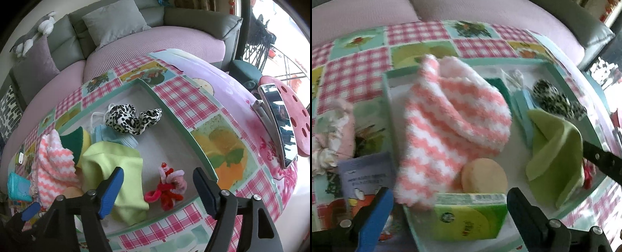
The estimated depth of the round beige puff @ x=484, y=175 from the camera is 15 centimetres.
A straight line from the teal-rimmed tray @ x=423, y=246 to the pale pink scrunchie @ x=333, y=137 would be 14 centimetres long.
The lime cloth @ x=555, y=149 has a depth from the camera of 16 centimetres.
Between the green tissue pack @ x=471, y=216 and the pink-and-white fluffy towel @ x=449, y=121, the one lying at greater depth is the pink-and-white fluffy towel.
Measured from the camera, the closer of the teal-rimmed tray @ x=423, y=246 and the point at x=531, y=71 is the teal-rimmed tray @ x=423, y=246.
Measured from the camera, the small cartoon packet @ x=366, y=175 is 13 centimetres away.
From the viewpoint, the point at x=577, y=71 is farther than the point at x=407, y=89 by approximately 15 centimetres.
